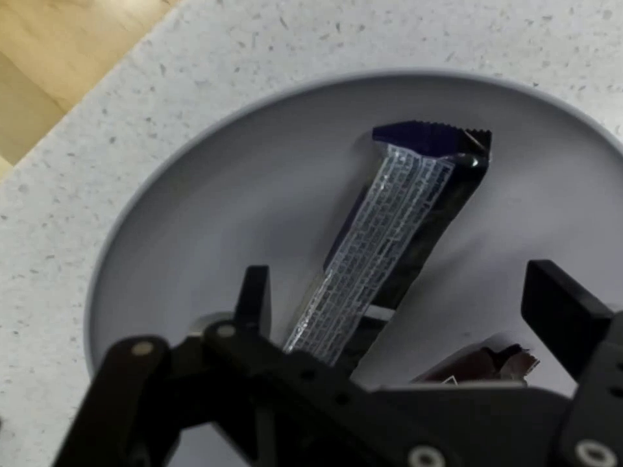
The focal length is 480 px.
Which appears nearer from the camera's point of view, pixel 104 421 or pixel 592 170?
pixel 104 421

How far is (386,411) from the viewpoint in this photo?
8.1 cm

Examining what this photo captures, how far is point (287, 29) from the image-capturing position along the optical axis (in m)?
0.170

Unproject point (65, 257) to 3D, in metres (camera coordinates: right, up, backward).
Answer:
(-0.106, -0.010, -0.203)

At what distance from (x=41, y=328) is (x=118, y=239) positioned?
68 millimetres

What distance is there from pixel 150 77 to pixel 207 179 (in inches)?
1.67

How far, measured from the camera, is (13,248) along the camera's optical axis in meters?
0.200

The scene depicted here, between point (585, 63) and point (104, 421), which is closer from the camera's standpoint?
point (104, 421)

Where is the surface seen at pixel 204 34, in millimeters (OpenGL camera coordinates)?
(-38, 71, -169)

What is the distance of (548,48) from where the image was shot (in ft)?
0.600

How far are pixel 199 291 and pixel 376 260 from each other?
3.12 inches

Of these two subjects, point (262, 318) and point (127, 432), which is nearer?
point (127, 432)

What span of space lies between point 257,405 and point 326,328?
0.405 ft

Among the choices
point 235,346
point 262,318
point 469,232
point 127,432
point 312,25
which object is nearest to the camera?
point 127,432

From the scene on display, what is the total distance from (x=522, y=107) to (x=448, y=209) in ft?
0.161

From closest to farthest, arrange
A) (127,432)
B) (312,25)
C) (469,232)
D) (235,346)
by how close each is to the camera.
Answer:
(127,432) < (235,346) < (312,25) < (469,232)

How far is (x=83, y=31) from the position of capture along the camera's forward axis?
309mm

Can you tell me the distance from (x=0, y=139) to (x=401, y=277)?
0.685 ft

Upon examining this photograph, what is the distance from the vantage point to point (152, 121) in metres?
0.181

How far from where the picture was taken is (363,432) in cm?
7.6

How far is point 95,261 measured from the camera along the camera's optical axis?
0.673 feet

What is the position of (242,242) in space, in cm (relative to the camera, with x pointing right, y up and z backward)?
(-3.0, -0.4, -20.4)

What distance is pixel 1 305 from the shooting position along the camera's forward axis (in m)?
0.211
